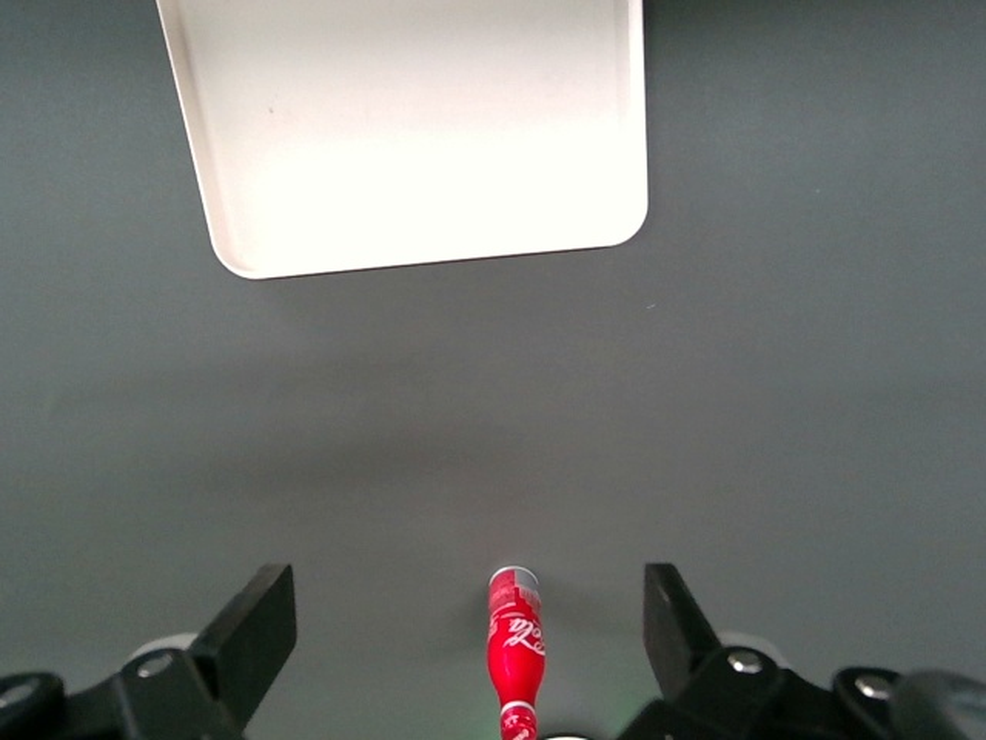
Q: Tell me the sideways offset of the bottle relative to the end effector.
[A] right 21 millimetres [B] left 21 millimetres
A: A
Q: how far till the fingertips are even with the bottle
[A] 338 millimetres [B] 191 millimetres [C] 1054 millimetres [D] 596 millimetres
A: A
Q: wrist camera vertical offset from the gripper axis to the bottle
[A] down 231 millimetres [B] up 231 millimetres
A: A
